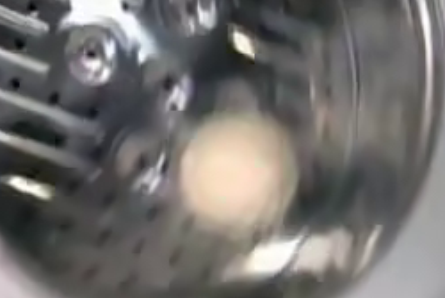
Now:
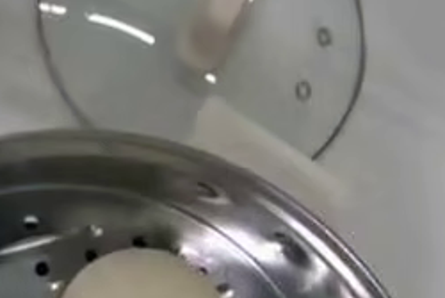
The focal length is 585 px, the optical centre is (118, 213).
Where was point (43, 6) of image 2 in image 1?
out of view
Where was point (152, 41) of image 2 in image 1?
out of view
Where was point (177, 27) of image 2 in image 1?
out of view
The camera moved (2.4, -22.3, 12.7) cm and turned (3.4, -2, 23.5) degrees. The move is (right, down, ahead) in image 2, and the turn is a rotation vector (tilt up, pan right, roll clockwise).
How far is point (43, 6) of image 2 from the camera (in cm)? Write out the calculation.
In image 1: out of view, so can't triangulate
Depth by eye ≈ 45.5 cm
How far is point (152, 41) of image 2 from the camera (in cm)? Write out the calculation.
In image 1: out of view, so can't triangulate
Depth by eye ≈ 46.7 cm
